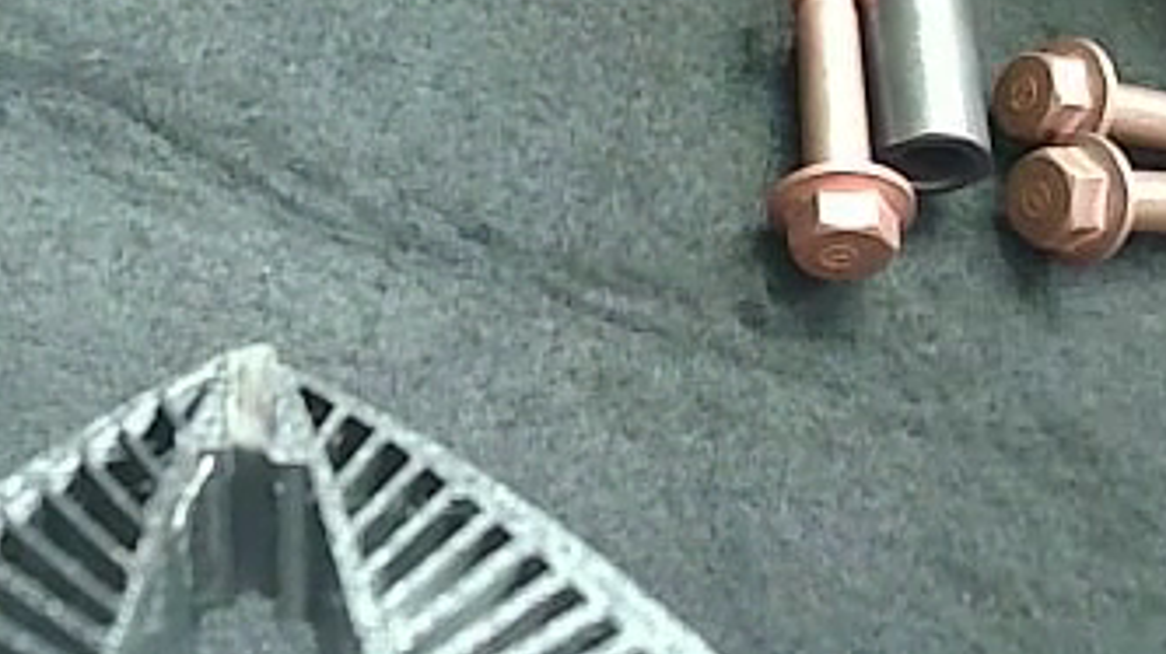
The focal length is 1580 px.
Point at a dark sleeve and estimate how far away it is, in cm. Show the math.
Pixel: (922, 75)
Endpoints: (870, 79), (981, 67)
Size in pixels = √((981 - 870)² + (79 - 67)²) = 112 px
Actual size ≈ 1.7 cm
Depth = focal length × actual size / size in pixels = 1580 × 1.7 / 112 = 24.0 cm
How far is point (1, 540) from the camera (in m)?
0.103
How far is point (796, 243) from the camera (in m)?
0.226
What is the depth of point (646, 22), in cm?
24.5
